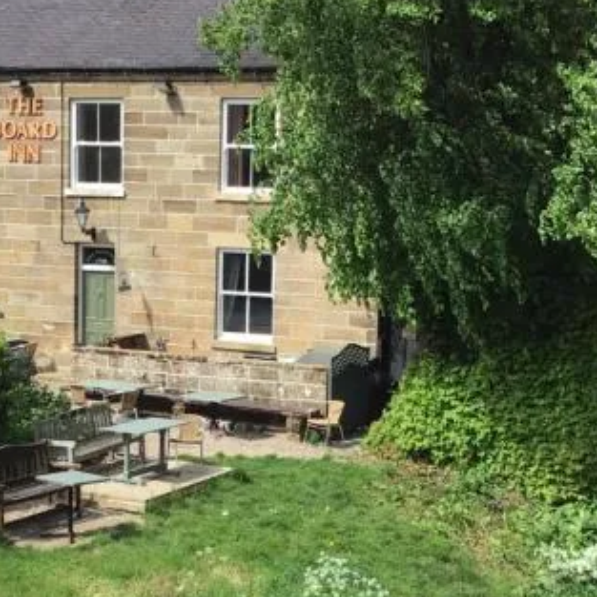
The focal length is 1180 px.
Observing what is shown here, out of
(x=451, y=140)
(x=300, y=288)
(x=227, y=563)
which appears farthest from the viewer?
(x=300, y=288)

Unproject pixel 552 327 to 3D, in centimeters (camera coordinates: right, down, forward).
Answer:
(318, 36, 1470)

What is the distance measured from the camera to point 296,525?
12.3 metres

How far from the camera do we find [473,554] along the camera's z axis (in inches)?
489

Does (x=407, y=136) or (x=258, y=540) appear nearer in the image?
(x=258, y=540)

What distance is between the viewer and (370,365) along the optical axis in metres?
19.4

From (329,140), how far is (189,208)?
316 inches

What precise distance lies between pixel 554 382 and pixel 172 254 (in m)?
9.45

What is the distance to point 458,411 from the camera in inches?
582

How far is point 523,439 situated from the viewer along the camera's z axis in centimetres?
1416

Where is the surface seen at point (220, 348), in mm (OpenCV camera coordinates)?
(-1427, 911, 21509)

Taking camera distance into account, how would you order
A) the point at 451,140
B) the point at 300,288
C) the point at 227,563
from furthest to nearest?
1. the point at 300,288
2. the point at 451,140
3. the point at 227,563

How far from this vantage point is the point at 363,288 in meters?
14.7

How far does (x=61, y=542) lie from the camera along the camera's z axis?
36.8 feet

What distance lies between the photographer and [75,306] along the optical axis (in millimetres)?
22595

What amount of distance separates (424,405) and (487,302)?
5.79 ft

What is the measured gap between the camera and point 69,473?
11.9 meters

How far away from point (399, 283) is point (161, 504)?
422 centimetres

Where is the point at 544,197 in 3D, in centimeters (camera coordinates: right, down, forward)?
(285, -116, 1367)

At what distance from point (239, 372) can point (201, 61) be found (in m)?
6.44

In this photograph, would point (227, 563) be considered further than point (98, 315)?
No

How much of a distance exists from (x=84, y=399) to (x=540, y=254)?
7.85 m
